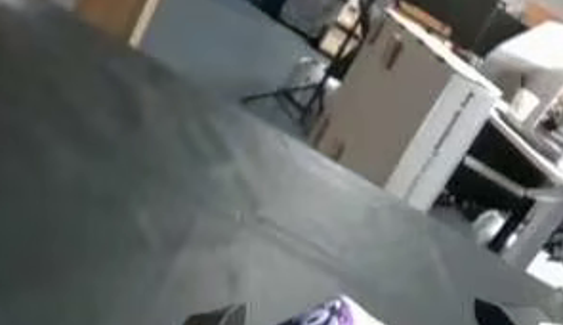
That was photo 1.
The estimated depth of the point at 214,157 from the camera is 45.3 centimetres.
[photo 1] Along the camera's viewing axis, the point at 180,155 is 42.9 centimetres out.
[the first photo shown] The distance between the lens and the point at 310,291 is 36.2 centimetres.
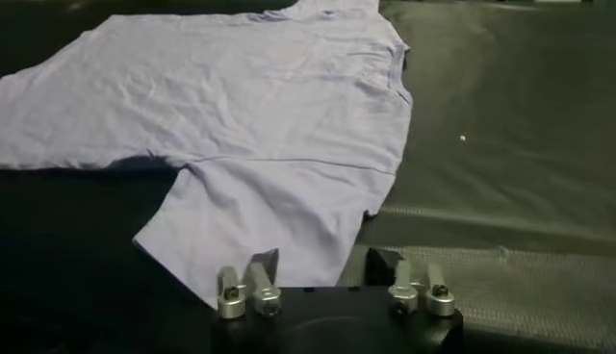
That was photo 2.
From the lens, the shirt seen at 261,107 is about 37.5 centimetres away.
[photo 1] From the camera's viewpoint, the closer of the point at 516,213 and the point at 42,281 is the point at 42,281.
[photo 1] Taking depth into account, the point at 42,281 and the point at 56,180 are 8.0 centimetres apart.
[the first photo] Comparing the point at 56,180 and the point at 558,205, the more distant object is the point at 558,205.
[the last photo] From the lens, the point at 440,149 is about 31.4 centimetres away.
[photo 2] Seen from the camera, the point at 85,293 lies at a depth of 23.5 centimetres.
